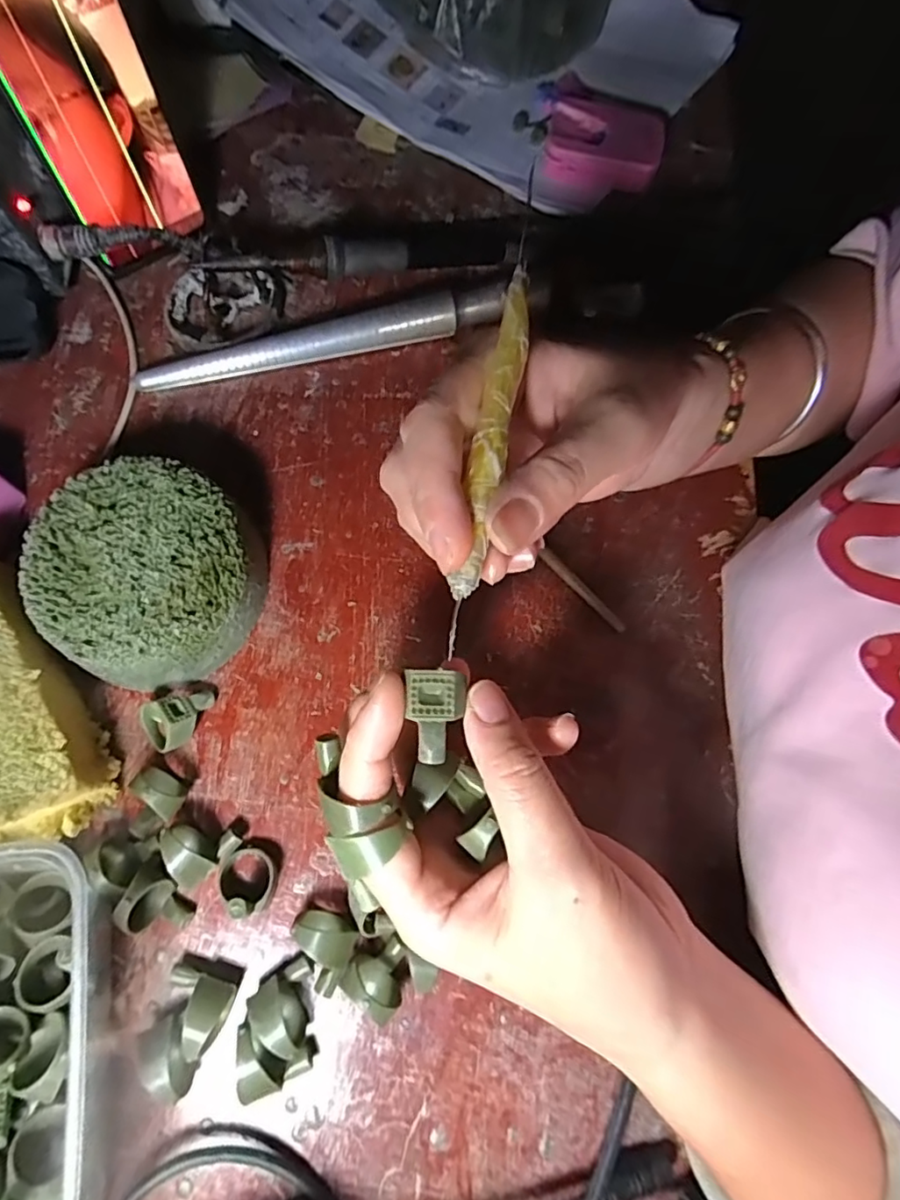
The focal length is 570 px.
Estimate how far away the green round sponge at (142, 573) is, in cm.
27.9
